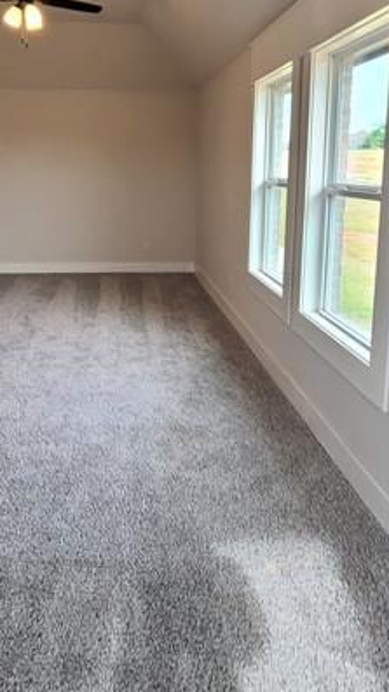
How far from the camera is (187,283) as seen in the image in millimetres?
6148

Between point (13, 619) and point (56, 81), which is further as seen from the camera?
point (56, 81)

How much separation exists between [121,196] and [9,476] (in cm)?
472

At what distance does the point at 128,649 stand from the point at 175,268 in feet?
17.9

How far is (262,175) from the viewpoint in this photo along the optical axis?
3908 millimetres

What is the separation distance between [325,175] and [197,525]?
1781 millimetres

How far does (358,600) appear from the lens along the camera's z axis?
6.14 ft

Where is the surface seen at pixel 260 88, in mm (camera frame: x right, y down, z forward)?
(479, -1858, 3619)

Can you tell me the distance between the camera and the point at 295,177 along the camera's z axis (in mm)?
2918

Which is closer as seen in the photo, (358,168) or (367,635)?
(367,635)

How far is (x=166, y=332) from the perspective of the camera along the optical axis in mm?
4391

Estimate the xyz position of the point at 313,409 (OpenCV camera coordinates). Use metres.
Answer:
(0.58, 0.28, 2.87)

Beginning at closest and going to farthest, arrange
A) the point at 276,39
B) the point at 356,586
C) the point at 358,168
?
the point at 356,586 → the point at 358,168 → the point at 276,39

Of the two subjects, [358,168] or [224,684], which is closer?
[224,684]

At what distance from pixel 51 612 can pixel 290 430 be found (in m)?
1.50

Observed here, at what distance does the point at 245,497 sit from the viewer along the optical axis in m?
2.33

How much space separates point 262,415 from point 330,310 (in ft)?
2.18

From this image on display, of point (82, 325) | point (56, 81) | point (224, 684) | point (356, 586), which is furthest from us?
point (56, 81)

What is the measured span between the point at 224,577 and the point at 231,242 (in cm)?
330

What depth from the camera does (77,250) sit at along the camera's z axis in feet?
21.5

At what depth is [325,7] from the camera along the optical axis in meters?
2.35

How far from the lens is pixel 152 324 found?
4.61 meters

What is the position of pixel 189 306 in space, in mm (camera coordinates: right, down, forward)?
(-65, -421, 5208)
